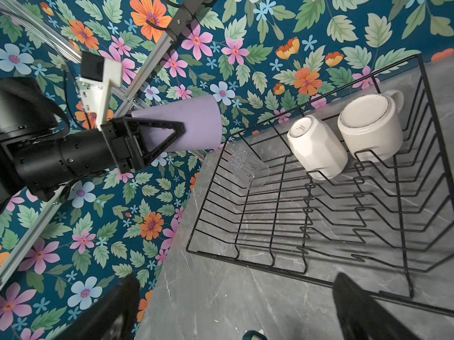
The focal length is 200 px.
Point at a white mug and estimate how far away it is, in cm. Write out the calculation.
Position in the image: (368, 119)
Edges: (367, 95), (380, 158)
Span in the image = √((380 − 367)² + (158 − 95)²) = 64 px
True span ≈ 10.2 cm
Depth = focal length × true span / span in the image = 200 × 10.2 / 64 = 31.9 cm
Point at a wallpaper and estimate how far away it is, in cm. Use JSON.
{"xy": [265, 54], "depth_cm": 50.2}
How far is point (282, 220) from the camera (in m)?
0.462
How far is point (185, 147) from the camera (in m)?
0.315
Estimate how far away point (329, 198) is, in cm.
40.9
